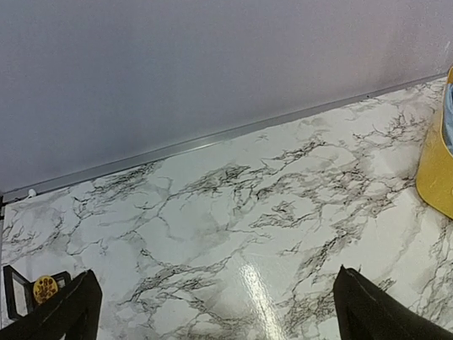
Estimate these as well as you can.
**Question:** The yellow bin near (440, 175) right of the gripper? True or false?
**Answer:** True

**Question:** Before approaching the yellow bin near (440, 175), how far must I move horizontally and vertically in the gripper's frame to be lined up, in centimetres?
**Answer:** Right: 31.8 centimeters, then down: 8.4 centimeters

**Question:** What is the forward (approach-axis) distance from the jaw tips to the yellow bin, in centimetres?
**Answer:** 20.5 centimeters

